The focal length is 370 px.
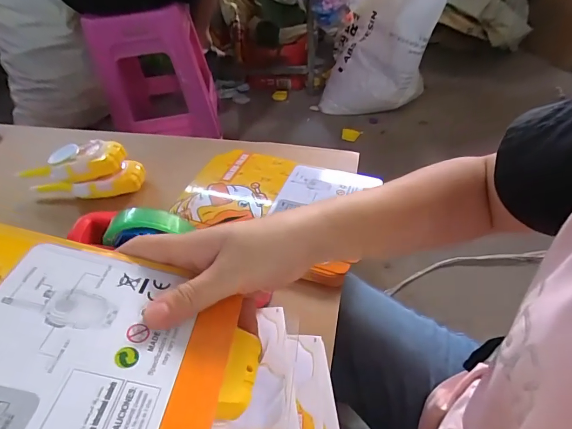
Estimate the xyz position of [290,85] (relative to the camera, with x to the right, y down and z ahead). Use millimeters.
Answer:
(18, -537, 1547)

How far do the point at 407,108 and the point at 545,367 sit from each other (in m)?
1.365

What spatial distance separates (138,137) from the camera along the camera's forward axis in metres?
0.679

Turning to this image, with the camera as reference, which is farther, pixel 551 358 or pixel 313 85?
pixel 313 85

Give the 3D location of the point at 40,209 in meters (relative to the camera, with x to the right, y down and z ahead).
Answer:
(-0.374, -0.007, 0.560)

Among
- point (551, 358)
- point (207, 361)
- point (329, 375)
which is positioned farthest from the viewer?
point (329, 375)

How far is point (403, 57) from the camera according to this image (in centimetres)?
120.1

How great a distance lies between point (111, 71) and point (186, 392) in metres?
1.185

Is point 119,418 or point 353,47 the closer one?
point 119,418

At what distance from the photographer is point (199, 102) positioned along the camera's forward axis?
45.72 inches

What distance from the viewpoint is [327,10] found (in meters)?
1.224

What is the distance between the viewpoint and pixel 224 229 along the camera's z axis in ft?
0.776

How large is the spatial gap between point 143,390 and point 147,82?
1.389 meters

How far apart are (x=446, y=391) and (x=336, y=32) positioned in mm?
1459

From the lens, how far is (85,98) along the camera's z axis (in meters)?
1.358

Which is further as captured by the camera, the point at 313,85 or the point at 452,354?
the point at 313,85

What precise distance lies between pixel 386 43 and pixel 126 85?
0.943 meters

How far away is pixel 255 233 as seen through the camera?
0.235 m

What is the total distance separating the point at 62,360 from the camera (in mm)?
187

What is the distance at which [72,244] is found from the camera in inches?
9.49

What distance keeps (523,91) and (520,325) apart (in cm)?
159.5

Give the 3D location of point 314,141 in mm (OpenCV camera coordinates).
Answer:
(113, -295, 1487)

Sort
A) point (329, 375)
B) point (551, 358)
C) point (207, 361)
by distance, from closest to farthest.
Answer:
1. point (551, 358)
2. point (207, 361)
3. point (329, 375)
